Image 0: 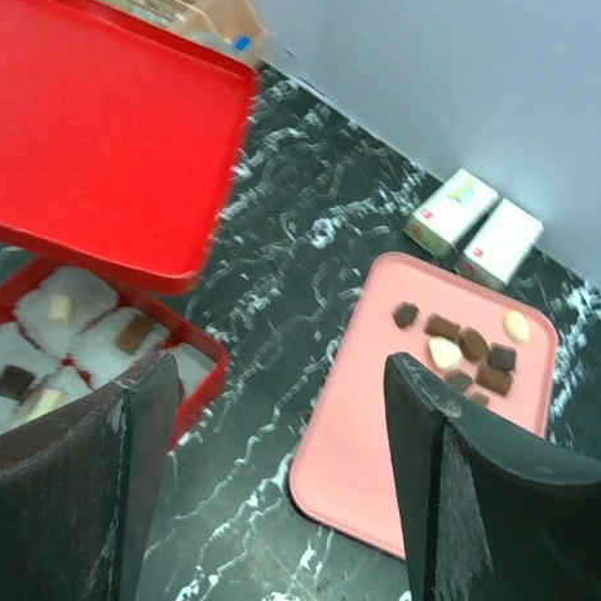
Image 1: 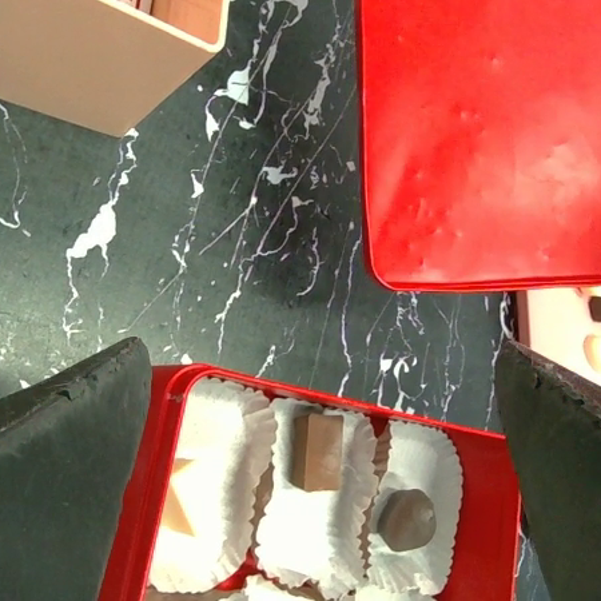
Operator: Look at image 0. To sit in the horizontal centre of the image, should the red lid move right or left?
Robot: right
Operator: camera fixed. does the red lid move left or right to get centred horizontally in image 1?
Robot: left
